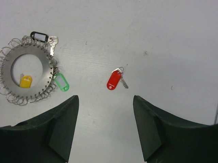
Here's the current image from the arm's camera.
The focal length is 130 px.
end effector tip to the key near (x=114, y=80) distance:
0.167 m
